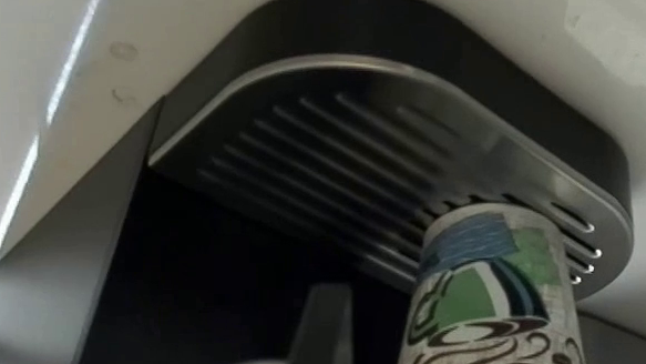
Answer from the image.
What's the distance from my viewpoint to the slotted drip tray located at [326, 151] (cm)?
30.9 centimetres.
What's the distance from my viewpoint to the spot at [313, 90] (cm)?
28.3 centimetres.
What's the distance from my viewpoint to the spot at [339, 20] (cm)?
28.3 centimetres.
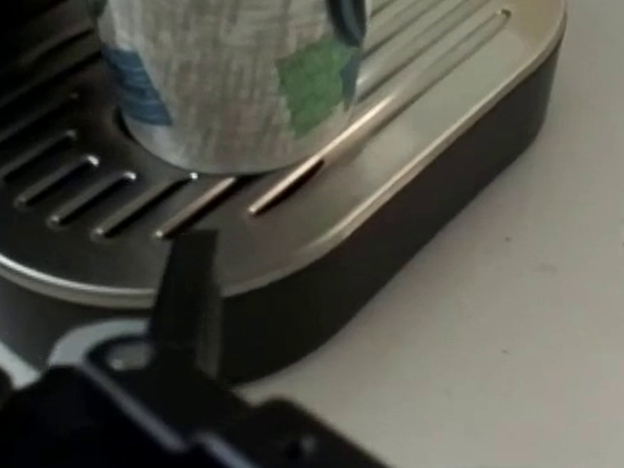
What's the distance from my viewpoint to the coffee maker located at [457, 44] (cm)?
26.0 centimetres.
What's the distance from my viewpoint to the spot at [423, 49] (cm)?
25.9 centimetres.
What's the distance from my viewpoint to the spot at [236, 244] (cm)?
21.0 centimetres.
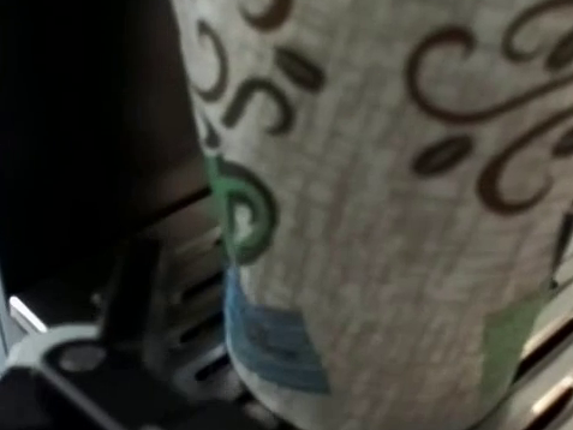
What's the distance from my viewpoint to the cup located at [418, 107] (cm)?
11.6 centimetres.
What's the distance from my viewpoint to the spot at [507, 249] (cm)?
13.8 centimetres.
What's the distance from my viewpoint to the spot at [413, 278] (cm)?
13.8 centimetres.
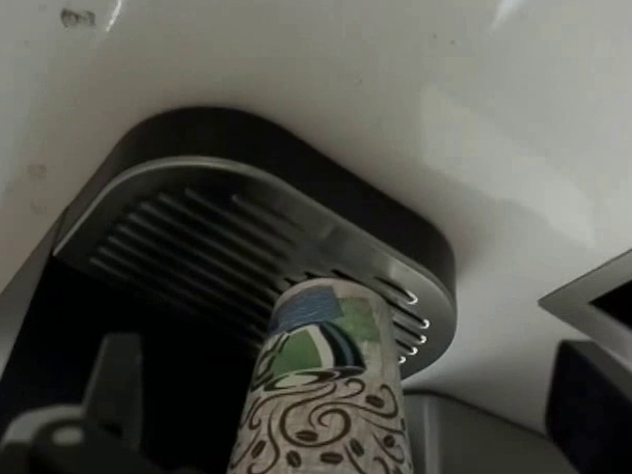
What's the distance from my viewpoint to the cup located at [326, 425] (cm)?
30.3 centimetres.
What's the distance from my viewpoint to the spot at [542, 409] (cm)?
51.3 centimetres.
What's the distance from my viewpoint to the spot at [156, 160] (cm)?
32.8 centimetres.
